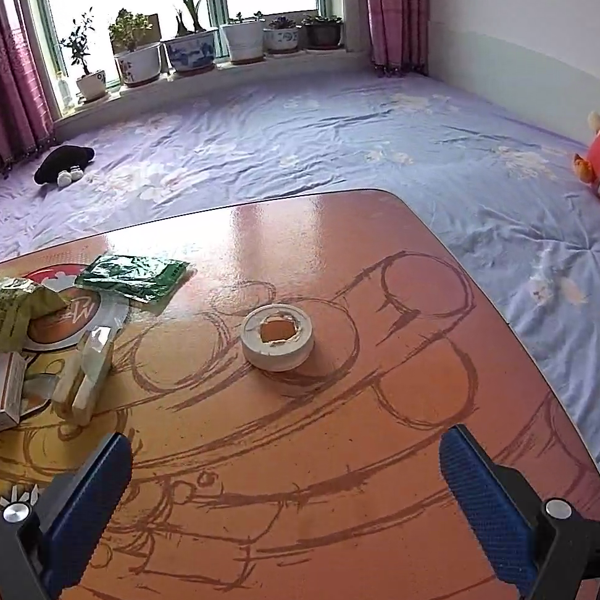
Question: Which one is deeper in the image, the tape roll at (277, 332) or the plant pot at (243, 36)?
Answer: plant pot

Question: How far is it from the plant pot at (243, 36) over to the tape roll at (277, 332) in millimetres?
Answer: 1716

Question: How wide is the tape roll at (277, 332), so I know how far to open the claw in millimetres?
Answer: 38

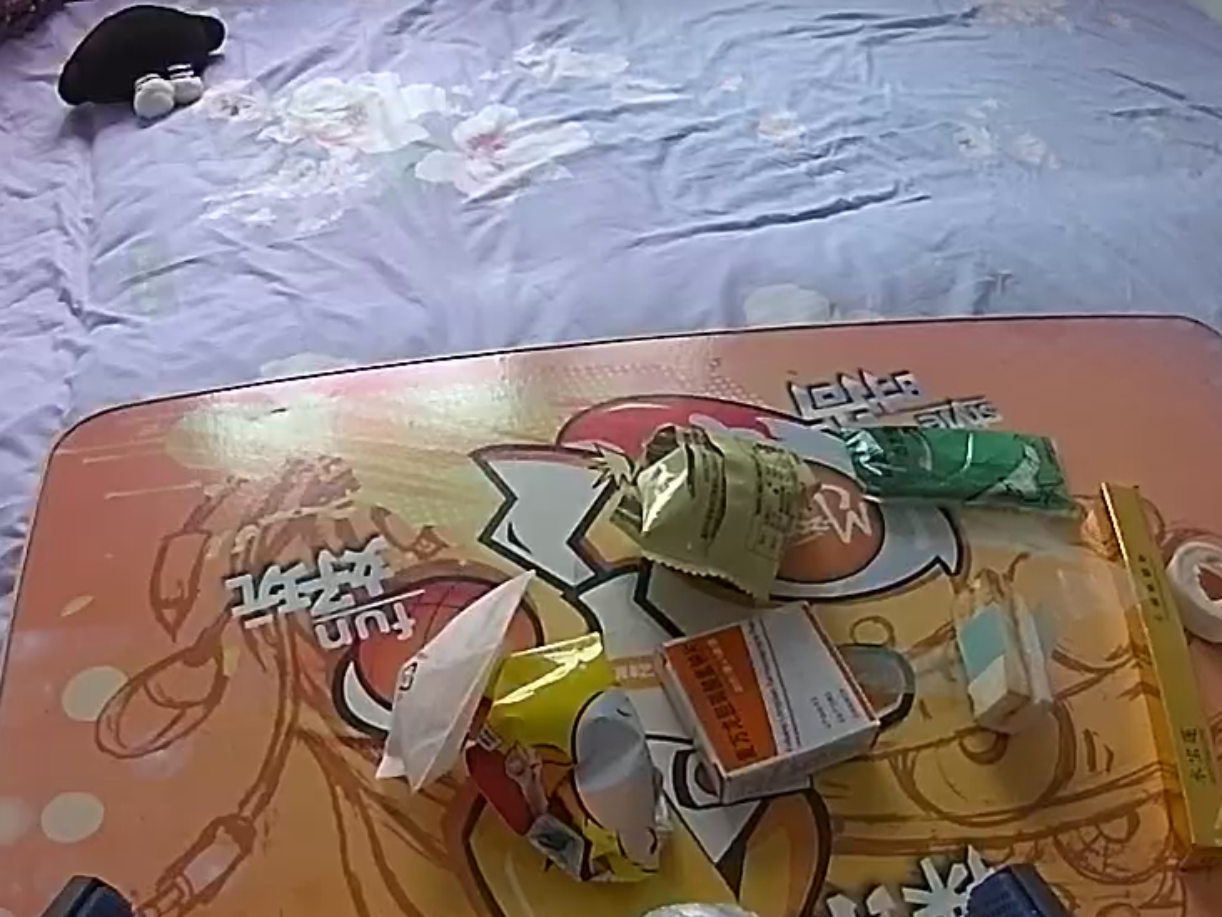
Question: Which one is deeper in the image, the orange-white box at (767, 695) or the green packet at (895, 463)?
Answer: green packet

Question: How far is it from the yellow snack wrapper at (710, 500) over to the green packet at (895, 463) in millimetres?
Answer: 108

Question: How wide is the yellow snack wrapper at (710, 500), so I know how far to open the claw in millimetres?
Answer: 51

